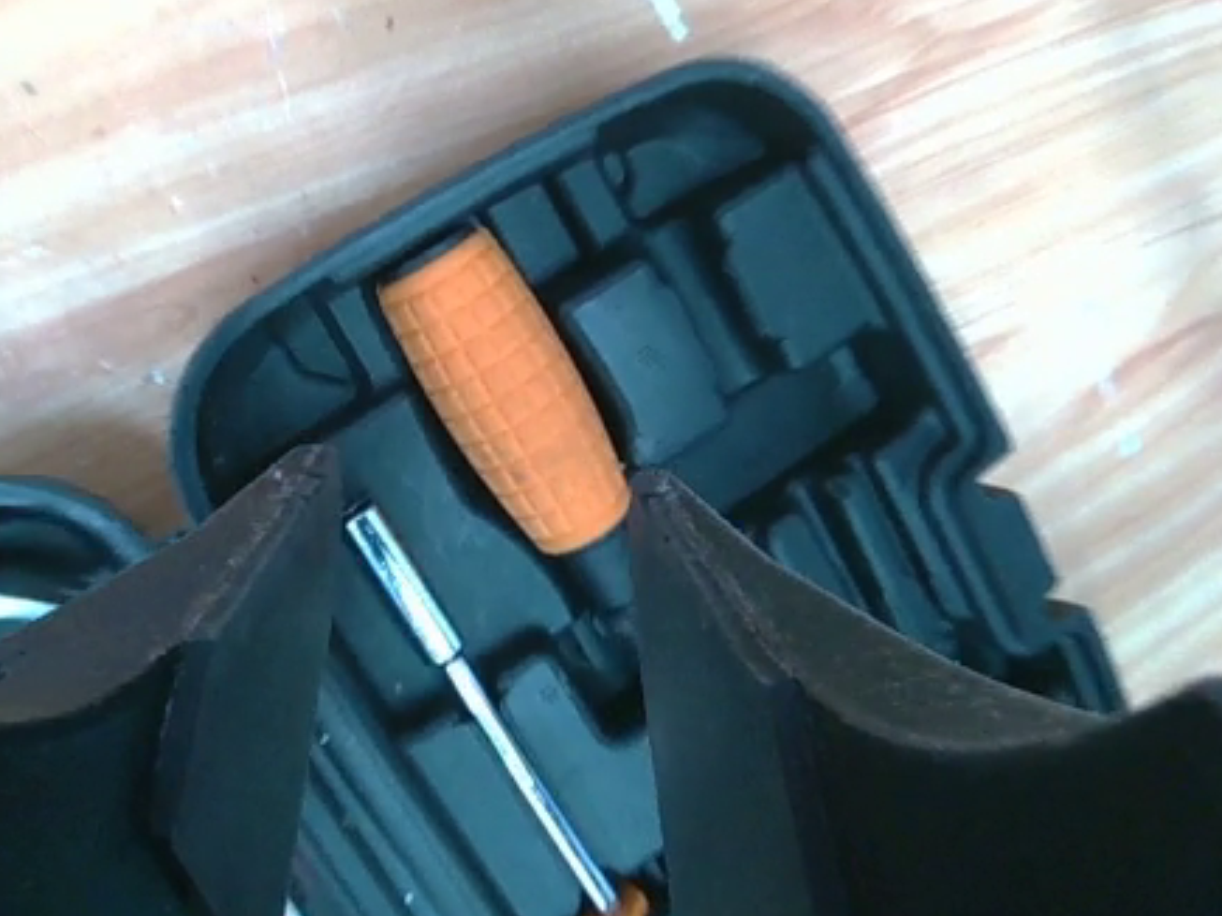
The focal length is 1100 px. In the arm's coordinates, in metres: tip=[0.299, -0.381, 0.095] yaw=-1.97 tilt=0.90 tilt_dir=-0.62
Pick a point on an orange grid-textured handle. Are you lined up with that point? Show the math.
Orange grid-textured handle: at (484, 352)
Spot straight below the gripper: (393, 443)
Gap right in the image ≈ 0.013 m
Gap up in the image ≈ 0.018 m
Image right, in the arm's axes = (cos(yaw), sin(yaw)) = (cos(-1.97), sin(-1.97)) = (-0.389, -0.921)
Image up, in the arm's axes = (-sin(yaw), cos(yaw)) = (0.921, -0.389)
Move = gap right × image right + gap up × image up = 0.013 × (-0.389, -0.921) + 0.018 × (0.921, -0.389) = (0.012, -0.019) m
Goal = tip + move = (0.299, -0.381) + (0.012, -0.019) = (0.311, -0.400) m
Length of the move = √(0.012² + (-0.019)²) = 0.022 m
Lined up (within 0.02 m)? 0.022 ≥ 0.02, so no
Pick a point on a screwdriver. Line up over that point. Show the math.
Screwdriver: at (366, 529)
Spot straight below the gripper: (393, 443)
Gap right in the image ≈ -0.006 m
Gap up in the image ≈ -0.016 m
Image right, in the arm's axes = (cos(yaw), sin(yaw)) = (cos(-1.97), sin(-1.97)) = (-0.389, -0.921)
Image up, in the arm's axes = (-sin(yaw), cos(yaw)) = (0.921, -0.389)
Move = gap right × image right + gap up × image up = -0.006 × (-0.389, -0.921) + (-0.016) × (0.921, -0.389) = (-0.012, 0.012) m
Goal = tip + move = (0.299, -0.381) + (-0.012, 0.012) = (0.287, -0.369) m
Length of the move = √((-0.012)² + 0.012²) = 0.017 m
Lined up already (within 0.02 m)? 0.017 < 0.02, so yes
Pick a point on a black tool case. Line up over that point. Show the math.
Black tool case: at (703, 240)
Spot straight below the gripper: (393, 443)
Gap right in the image ≈ 0.060 m
Gap up in the image ≈ 0.041 m
Image right, in the arm's axes = (cos(yaw), sin(yaw)) = (cos(-1.97), sin(-1.97)) = (-0.389, -0.921)
Image up, in the arm's axes = (-sin(yaw), cos(yaw)) = (0.921, -0.389)
Move = gap right × image right + gap up × image up = 0.060 × (-0.389, -0.921) + 0.041 × (0.921, -0.389) = (0.014, -0.071) m
Goal = tip + move = (0.299, -0.381) + (0.014, -0.071) = (0.313, -0.452) m
Length of the move = √(0.014² + (-0.071)²) = 0.072 m
Lined up already (within 0.02 m)? 0.072 ≥ 0.02, so no
